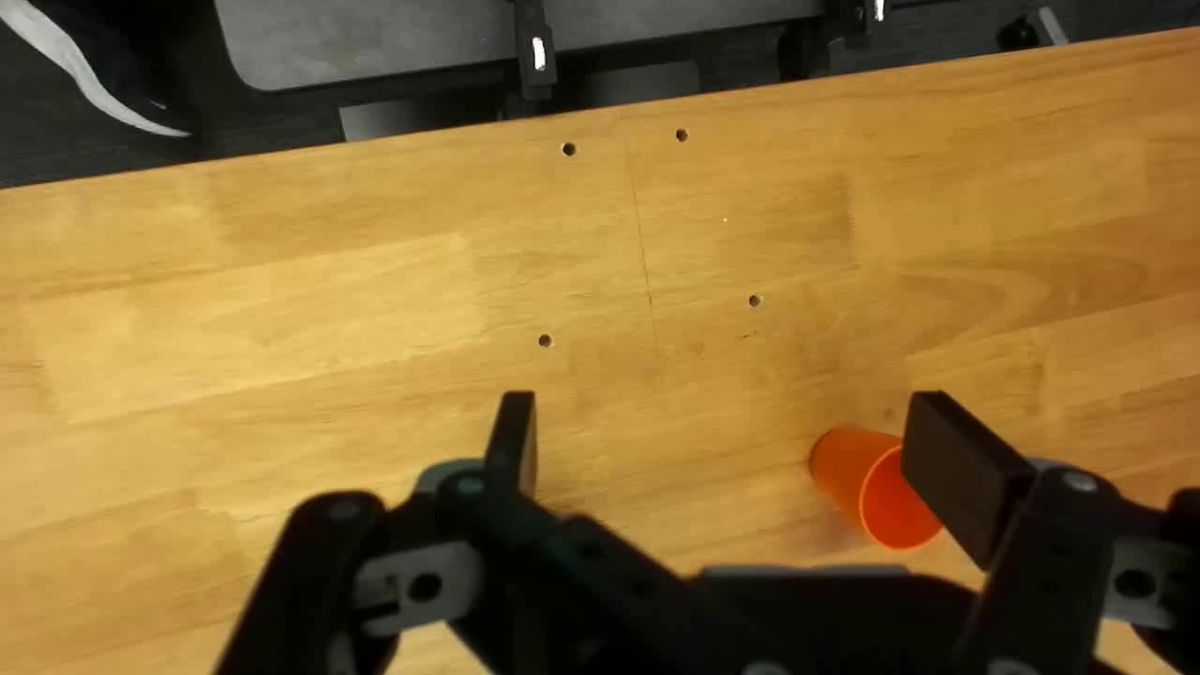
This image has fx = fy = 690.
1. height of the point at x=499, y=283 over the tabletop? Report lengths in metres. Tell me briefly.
The point at x=499, y=283 is 0.000 m above the tabletop.
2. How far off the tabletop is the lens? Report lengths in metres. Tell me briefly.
The lens's height over the tabletop is 0.476 m.
